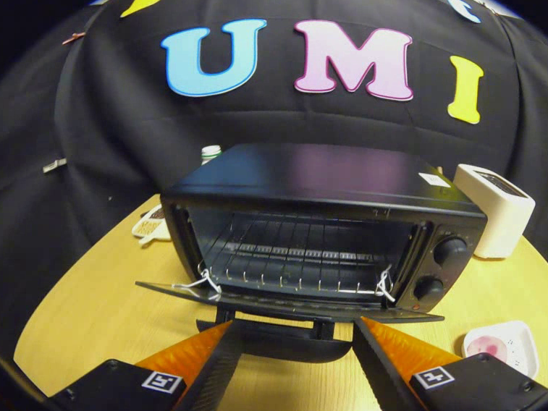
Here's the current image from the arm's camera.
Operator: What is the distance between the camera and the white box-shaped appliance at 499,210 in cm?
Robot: around 29.2 cm
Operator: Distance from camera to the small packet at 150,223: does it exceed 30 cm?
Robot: yes
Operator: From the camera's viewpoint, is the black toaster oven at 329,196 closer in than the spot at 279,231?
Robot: yes
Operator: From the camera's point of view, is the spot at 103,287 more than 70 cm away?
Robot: no
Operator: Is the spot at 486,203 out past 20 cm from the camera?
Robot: yes
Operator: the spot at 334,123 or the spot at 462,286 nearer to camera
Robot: the spot at 462,286
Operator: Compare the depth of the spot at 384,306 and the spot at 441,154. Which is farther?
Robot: the spot at 441,154
